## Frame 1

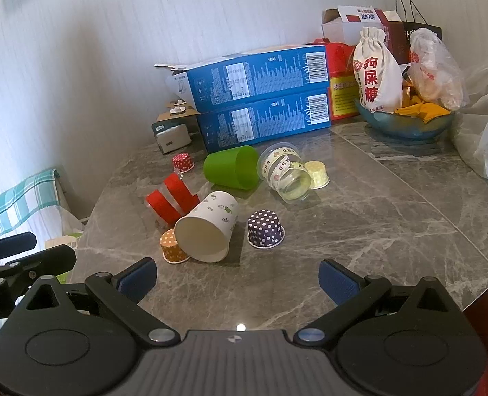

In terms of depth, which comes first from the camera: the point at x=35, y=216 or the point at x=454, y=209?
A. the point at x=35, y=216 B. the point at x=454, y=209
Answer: B.
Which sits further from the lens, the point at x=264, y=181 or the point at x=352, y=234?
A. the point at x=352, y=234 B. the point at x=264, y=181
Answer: B.
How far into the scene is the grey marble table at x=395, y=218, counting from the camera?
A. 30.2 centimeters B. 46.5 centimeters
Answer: A.
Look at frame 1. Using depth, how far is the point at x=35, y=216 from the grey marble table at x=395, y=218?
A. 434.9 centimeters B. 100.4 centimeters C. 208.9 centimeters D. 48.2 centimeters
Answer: B.
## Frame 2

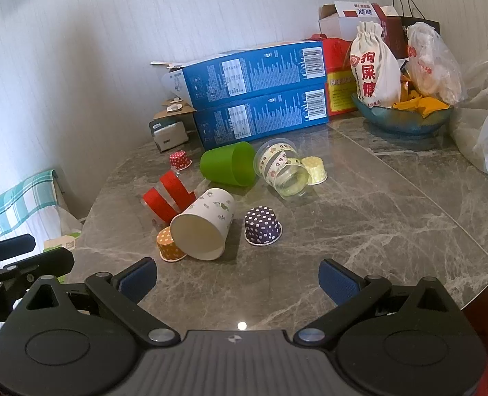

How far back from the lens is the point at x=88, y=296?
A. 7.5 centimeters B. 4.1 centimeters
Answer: A.
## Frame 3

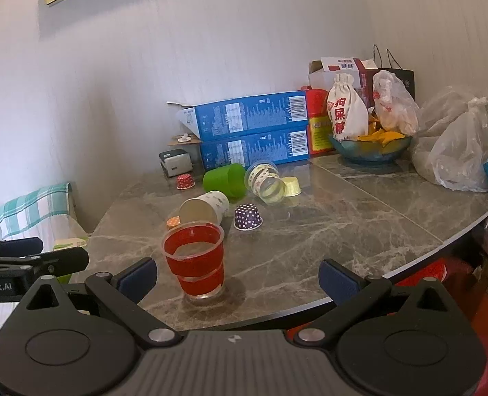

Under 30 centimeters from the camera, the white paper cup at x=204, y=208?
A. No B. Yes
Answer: A.
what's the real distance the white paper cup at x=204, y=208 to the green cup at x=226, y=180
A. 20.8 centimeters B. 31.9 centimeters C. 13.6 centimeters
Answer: C.
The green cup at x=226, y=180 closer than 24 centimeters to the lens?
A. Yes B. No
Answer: B.
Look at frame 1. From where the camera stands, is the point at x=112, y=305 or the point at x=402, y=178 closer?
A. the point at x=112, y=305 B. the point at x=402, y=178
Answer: A.
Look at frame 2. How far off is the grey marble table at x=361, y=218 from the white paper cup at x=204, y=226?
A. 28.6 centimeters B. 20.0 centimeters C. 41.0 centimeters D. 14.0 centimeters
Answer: B.
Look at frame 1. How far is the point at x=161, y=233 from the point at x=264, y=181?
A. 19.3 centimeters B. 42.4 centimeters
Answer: A.
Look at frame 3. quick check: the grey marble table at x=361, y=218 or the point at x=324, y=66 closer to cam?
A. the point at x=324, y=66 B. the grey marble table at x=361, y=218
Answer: B.
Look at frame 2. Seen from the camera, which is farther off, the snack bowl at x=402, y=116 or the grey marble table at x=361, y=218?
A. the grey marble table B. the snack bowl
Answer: B.
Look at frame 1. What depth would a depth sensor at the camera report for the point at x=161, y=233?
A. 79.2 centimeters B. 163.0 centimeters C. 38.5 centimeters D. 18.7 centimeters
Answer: C.
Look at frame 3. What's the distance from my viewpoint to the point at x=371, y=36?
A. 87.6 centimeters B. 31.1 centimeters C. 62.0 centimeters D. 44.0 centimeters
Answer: A.
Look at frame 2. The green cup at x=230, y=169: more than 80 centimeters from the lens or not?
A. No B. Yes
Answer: A.
